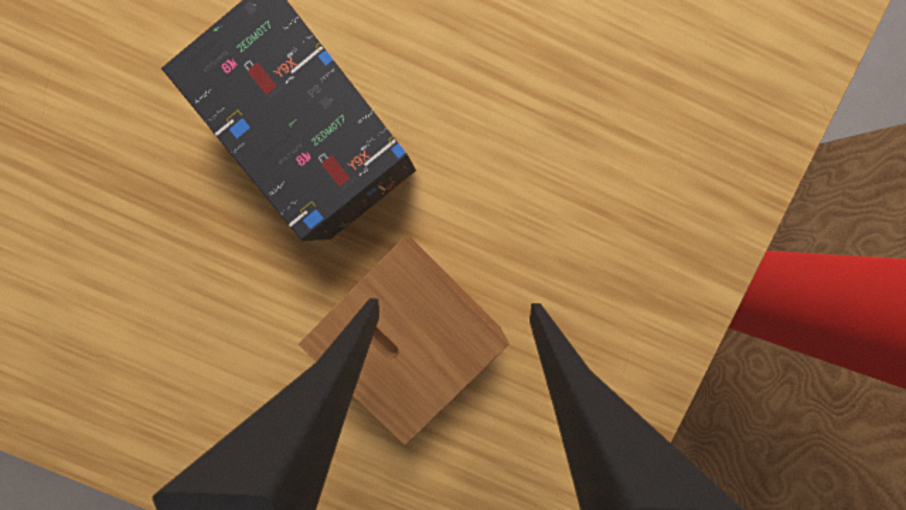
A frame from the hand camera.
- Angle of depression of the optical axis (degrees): 86 degrees
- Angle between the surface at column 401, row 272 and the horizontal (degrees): 0 degrees
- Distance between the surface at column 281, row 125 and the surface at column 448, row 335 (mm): 122 millimetres
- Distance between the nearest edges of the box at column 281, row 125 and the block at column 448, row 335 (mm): 27 millimetres
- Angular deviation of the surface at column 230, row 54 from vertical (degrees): 90 degrees
